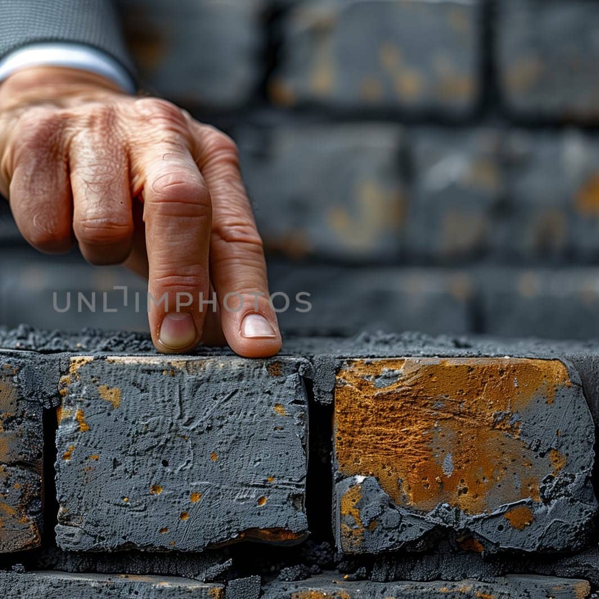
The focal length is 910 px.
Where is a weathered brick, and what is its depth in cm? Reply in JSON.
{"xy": [461, 455], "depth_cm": 32.2}
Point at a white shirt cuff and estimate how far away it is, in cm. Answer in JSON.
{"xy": [12, 65], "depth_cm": 43.9}
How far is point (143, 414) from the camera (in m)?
0.323
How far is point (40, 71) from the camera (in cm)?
43.4
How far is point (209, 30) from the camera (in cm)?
57.8
